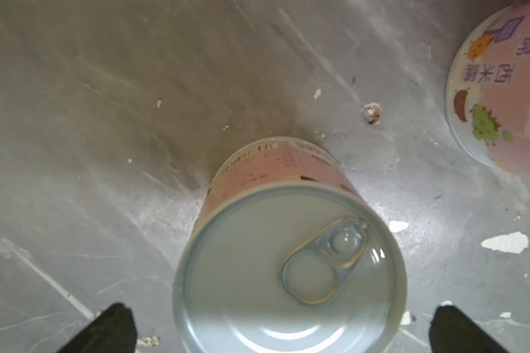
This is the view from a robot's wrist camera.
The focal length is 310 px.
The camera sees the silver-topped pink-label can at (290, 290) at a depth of 0.103 m.
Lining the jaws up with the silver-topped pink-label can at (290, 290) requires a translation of 0.004 m right and 0.002 m up.
